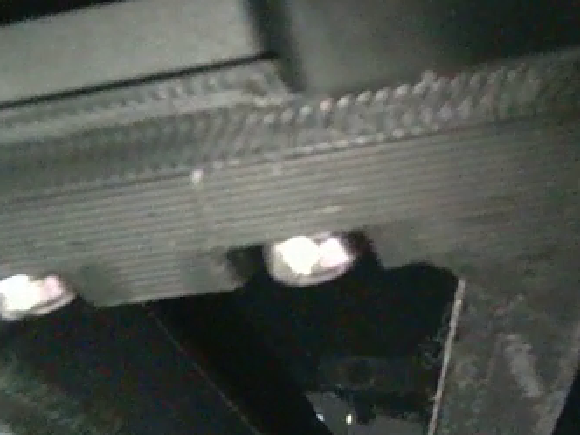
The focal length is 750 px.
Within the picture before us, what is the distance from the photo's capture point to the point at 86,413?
6.5cm

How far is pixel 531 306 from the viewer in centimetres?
5.3

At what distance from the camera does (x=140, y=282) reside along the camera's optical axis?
5.4 centimetres

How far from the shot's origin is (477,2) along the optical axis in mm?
38

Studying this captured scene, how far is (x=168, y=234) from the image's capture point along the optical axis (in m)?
0.051

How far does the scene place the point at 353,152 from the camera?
45mm

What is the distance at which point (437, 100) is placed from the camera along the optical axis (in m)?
0.042

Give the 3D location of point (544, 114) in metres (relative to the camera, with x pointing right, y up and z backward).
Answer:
(0.015, 0.006, -0.042)

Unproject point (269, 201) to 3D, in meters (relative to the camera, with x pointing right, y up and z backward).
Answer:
(-0.001, 0.001, -0.048)

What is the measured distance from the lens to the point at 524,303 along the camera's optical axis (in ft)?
0.172

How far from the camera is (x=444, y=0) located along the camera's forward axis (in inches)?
1.53

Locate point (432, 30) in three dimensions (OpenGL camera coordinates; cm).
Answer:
(0.8, 1.0, -4.0)
